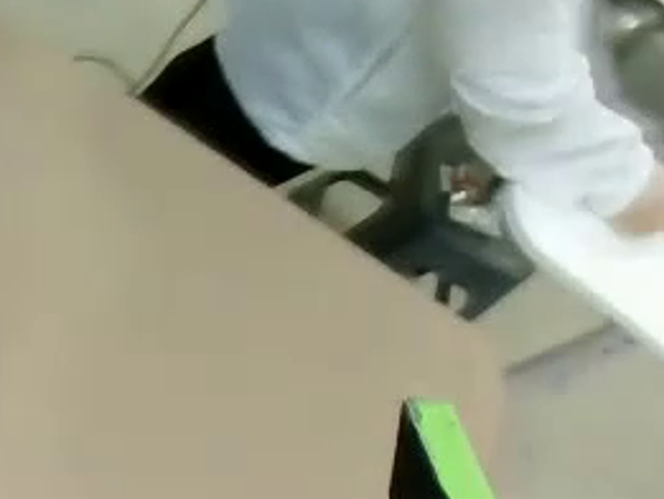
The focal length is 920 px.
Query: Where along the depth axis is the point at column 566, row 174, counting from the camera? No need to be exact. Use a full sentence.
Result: The distance between the lens and the point at column 566, row 174 is 80 centimetres.
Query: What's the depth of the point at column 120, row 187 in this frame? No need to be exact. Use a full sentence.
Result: The camera sees the point at column 120, row 187 at a depth of 58 centimetres.
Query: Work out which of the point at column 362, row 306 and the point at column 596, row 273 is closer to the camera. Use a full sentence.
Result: Comparing how far the point at column 362, row 306 and the point at column 596, row 273 are from the camera, the nearer is the point at column 362, row 306.
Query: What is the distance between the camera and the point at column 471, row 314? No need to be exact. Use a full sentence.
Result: The point at column 471, row 314 appears at a camera distance of 159 centimetres.
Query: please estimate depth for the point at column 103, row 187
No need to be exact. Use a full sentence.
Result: From the lens, the point at column 103, row 187 is about 57 centimetres away.
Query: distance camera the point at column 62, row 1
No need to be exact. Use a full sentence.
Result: In this image, the depth of the point at column 62, row 1 is roughly 173 centimetres.
